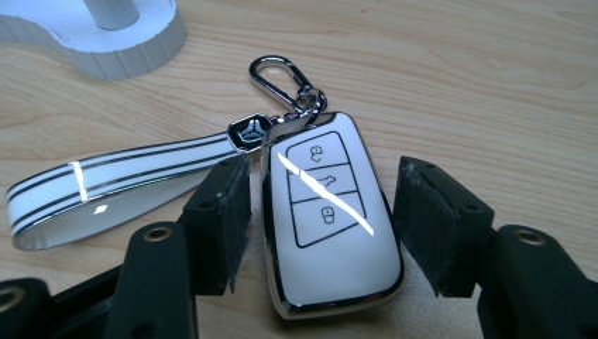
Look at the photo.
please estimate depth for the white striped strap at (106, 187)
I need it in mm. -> 93 mm
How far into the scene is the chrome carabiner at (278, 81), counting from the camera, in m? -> 0.148 m
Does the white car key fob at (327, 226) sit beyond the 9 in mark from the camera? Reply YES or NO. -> NO
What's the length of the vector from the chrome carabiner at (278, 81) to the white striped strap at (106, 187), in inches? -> 3.4 in
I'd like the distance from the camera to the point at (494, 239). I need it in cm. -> 6.5 cm
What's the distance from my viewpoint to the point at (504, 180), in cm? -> 12.4 cm
